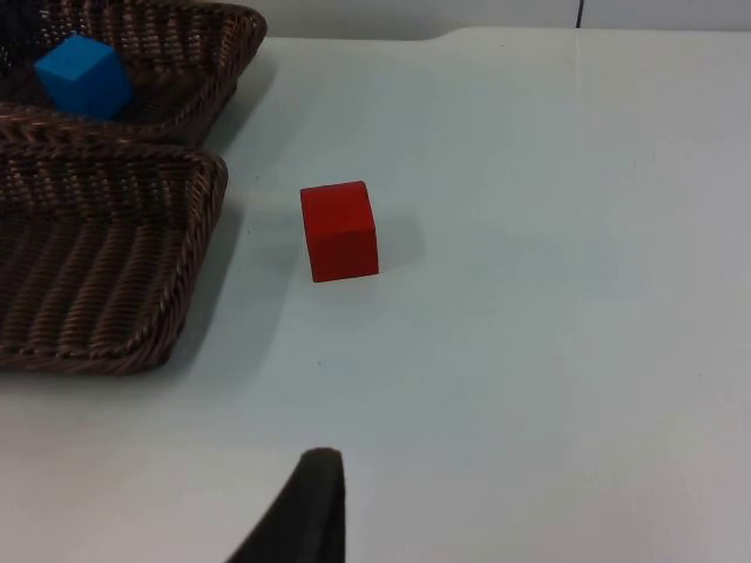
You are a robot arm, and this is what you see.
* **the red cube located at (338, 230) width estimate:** 5cm
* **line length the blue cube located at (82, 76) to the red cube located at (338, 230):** 28cm
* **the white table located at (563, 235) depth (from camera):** 53cm
